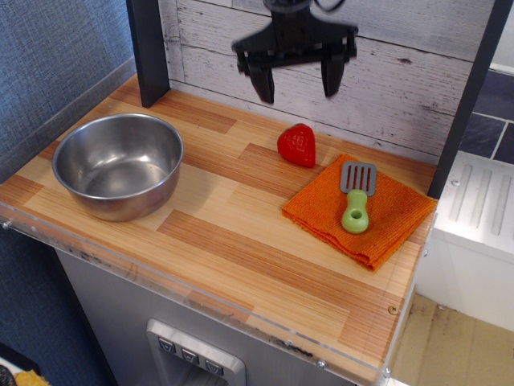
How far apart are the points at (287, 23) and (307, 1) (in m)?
0.026
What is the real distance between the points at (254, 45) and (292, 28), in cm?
4.0
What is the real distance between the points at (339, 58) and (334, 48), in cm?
0.9
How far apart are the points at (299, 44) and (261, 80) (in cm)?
4.7
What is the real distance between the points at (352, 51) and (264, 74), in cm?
7.6
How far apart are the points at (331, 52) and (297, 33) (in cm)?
3.9
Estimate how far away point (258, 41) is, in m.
0.406
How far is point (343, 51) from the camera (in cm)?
41.0
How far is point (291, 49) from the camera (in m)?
0.396
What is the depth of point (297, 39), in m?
0.389
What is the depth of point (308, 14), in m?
0.369
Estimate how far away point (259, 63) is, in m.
0.413
